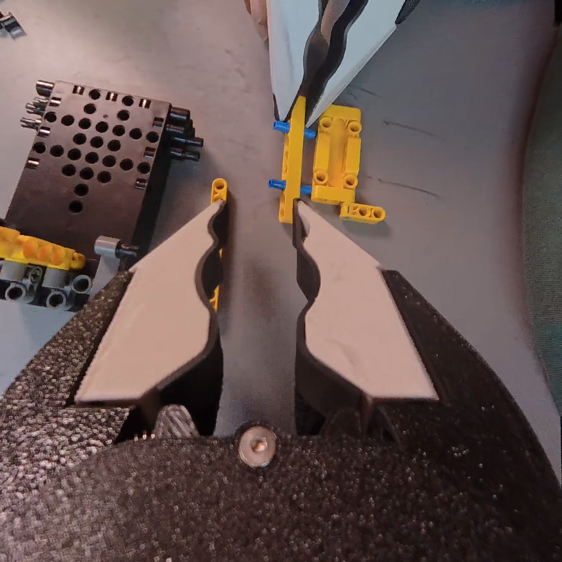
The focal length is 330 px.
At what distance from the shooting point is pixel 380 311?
0.280 feet

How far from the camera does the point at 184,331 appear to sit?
0.255 feet

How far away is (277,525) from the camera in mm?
49

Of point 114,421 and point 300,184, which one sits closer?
point 114,421

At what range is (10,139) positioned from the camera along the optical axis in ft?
0.522

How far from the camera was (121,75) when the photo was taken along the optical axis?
168 mm

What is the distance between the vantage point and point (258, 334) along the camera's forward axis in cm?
16.8

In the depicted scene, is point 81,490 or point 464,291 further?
point 464,291

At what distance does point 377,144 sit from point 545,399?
160mm

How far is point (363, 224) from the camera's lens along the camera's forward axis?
0.179 meters

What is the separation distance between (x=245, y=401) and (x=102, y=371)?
0.106 meters

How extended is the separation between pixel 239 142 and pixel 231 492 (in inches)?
6.51

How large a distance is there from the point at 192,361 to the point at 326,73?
0.153 m

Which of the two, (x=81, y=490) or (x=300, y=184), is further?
(x=300, y=184)

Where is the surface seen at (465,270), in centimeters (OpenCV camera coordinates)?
(10.0, -0.8, 18.4)

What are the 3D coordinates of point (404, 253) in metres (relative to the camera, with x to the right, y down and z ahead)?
(0.067, -0.017, 0.180)

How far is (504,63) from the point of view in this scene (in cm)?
19.7

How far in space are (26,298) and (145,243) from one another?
5.2 cm

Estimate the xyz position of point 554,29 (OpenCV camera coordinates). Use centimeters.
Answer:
(18.0, -16.7, 20.3)

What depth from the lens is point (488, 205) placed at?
0.617ft

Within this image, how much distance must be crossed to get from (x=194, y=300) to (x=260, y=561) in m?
0.054
